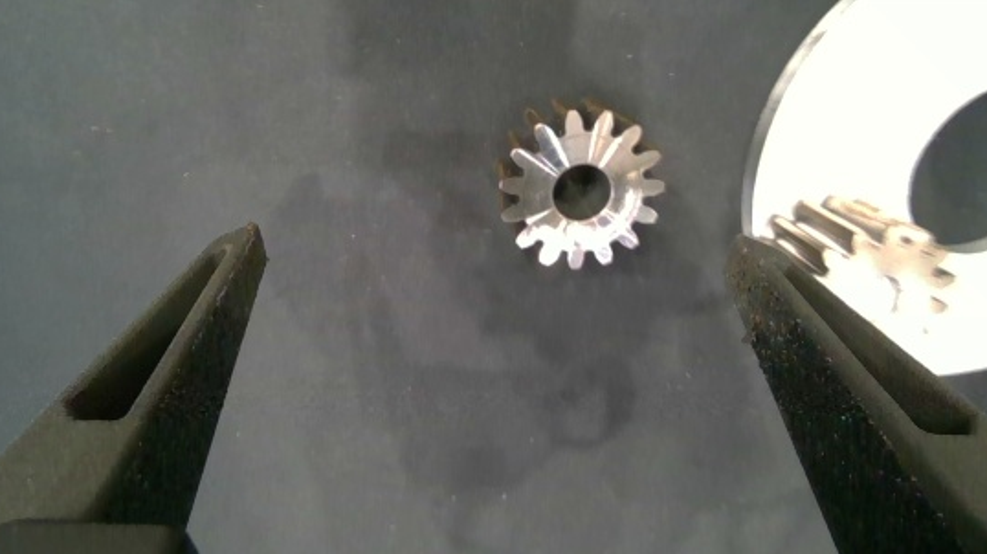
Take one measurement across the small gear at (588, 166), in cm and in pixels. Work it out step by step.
True size ≈ 3.9 cm
Edges: (559, 257), (607, 111)
Size in pixels = √((607 - 559)² + (257 - 111)²) = 154 px
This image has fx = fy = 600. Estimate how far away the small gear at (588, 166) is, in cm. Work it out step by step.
Depth = focal length · true size / size in pixels = 600 · 3.9 / 154 = 15.2 cm
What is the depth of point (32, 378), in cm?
20.2
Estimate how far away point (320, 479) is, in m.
0.221
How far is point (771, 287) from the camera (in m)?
0.105
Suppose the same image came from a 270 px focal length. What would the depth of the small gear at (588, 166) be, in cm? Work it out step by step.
Depth = focal length · true size / size in pixels = 270 · 3.9 / 154 = 6.8 cm
